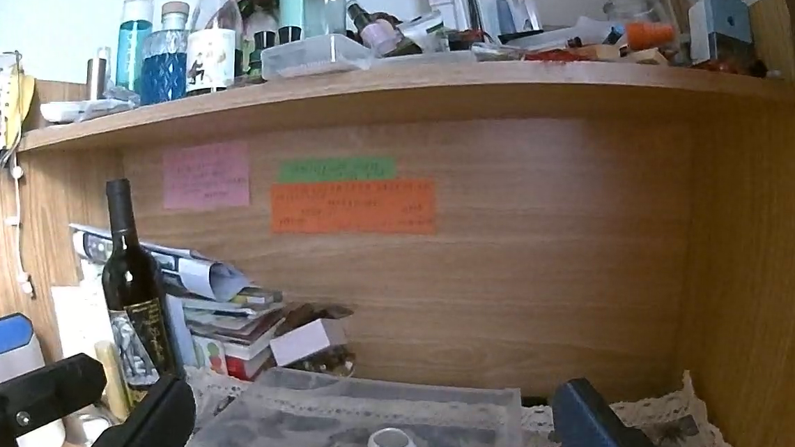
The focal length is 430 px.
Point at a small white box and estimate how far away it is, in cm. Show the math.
Position in the image: (319, 335)
Edge pixels: (272, 353), (342, 327)
Size in pixels = sqrt((342 - 272)^2 + (353 - 327)^2) = 75 px
True size ≈ 8.9 cm
Depth = focal length * true size / size in pixels = 430 * 8.9 / 75 = 51.0 cm
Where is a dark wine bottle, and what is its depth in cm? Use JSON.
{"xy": [129, 277], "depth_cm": 39.3}
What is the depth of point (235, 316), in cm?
45.6
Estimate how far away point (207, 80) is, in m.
0.322
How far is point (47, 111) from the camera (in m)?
0.379
